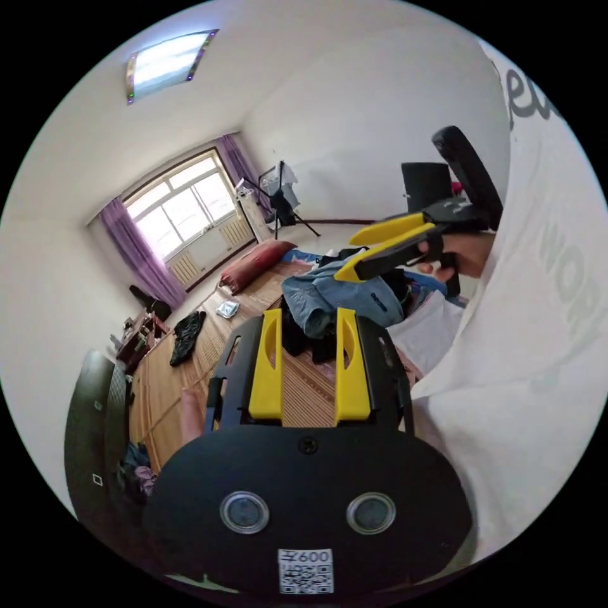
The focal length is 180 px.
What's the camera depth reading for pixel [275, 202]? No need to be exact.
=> 9 ft
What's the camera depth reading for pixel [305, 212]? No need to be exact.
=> 13 ft
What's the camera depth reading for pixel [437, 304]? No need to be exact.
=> 2 ft
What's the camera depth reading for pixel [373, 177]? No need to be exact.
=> 7 ft
